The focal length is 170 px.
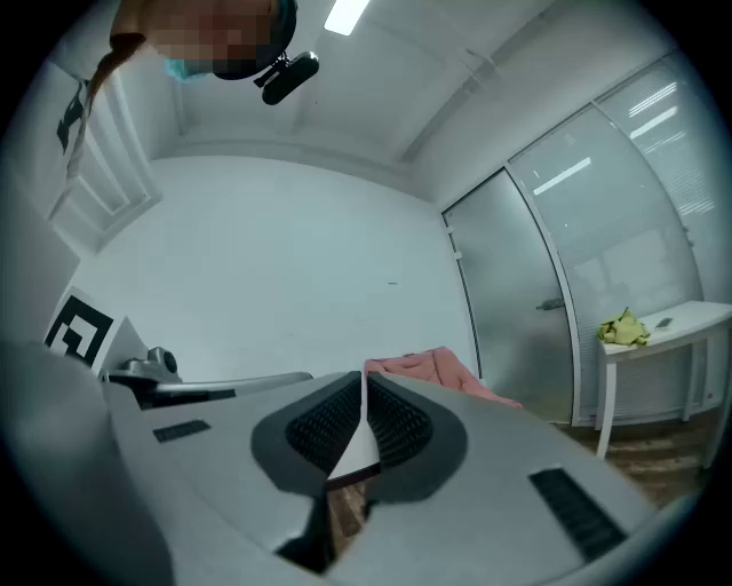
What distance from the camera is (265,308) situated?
0.906 metres

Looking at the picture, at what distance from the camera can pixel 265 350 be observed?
0.840 m

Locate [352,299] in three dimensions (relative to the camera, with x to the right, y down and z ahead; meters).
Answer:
(-0.101, 0.071, 1.168)

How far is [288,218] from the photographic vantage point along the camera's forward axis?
112.3 cm

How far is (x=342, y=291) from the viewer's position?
1.153 metres

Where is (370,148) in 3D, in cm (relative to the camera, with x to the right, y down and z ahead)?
(3.2, -193.7, 198.7)

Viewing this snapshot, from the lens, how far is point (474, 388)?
2.680ft

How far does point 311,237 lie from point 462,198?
1.699m

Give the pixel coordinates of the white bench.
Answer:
[675,321]

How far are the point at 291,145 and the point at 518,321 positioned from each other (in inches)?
112.13

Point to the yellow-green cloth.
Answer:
(623, 330)

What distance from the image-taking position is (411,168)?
91.28 inches

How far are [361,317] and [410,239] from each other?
2.997 feet

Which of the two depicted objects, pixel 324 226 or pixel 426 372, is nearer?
pixel 426 372

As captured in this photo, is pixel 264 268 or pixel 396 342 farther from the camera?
pixel 396 342

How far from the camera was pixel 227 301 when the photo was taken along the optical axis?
0.813m

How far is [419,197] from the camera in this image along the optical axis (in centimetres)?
216.3

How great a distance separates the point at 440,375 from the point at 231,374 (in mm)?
1254

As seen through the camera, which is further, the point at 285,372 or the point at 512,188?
the point at 512,188
